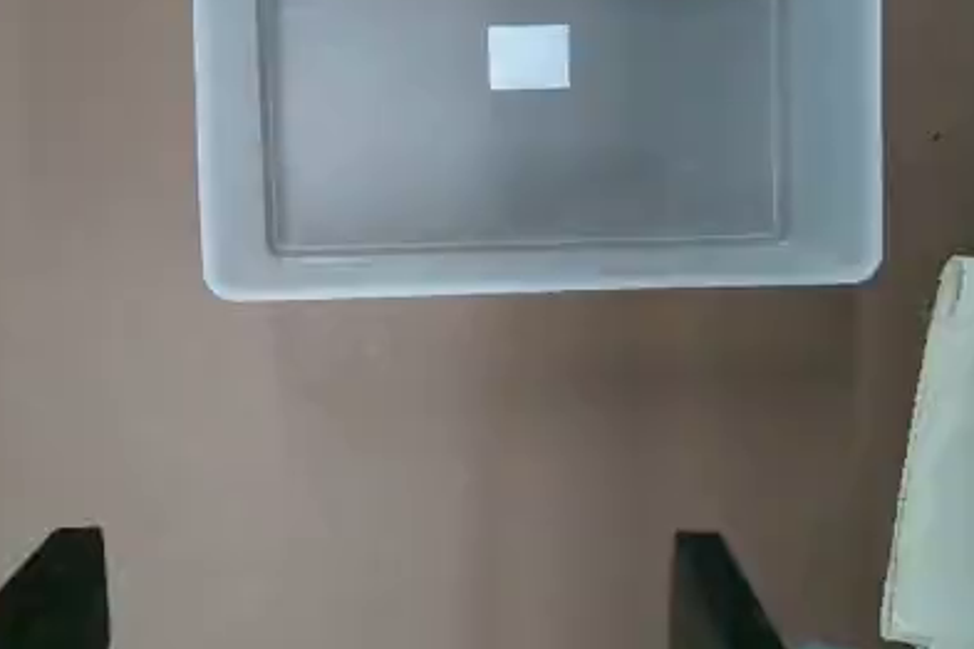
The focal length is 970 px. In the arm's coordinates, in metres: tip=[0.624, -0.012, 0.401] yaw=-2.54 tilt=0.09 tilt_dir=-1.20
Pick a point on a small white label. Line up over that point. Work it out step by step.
Small white label: pixel (526, 58)
Spot straight below the gripper: (428, 295)
Error right in the picture ~ 0.056 m
Error up in the picture ~ 0.136 m
Picture right, in the arm's axes = (cos(yaw), sin(yaw)) = (cos(-2.54), sin(-2.54)) = (-0.824, -0.566)
Picture up, in the arm's axes = (-sin(yaw), cos(yaw)) = (0.566, -0.824)
Move = error right * picture right + error up * picture up = 0.056 * (-0.824, -0.566) + 0.136 * (0.566, -0.824) = (0.031, -0.144) m
New position = tip + move = (0.624, -0.012) + (0.031, -0.144) = (0.655, -0.156) m
Distance to move = sqrt(0.031**2 + (-0.144)**2) = 0.147 m
Lined up before moving (within 0.02 m)? 0.147 >= 0.02, so no
